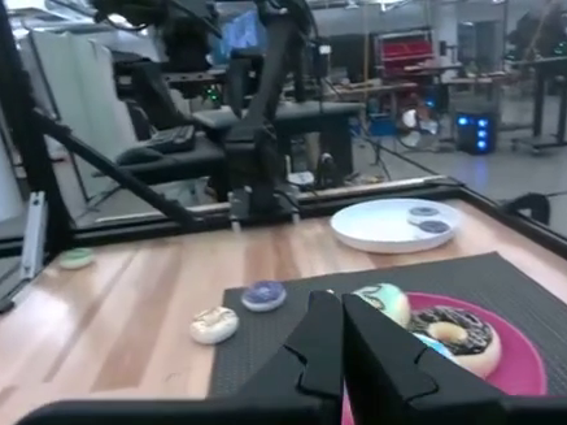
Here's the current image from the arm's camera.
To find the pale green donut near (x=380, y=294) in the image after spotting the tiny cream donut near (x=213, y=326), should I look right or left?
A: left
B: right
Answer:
B
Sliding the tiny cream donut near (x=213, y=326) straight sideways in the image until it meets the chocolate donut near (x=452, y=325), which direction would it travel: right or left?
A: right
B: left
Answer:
A
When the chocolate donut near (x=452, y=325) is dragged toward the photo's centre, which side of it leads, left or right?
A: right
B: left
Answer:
B
